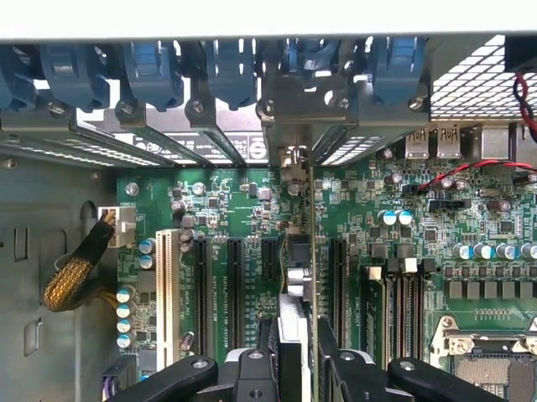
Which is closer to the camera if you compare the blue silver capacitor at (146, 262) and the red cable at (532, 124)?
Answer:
the red cable
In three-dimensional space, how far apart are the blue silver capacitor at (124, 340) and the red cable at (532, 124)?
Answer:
approx. 218 mm
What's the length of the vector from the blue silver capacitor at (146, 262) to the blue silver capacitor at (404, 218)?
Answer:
approx. 156 mm
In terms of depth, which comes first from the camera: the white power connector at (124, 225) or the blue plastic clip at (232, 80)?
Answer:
the blue plastic clip
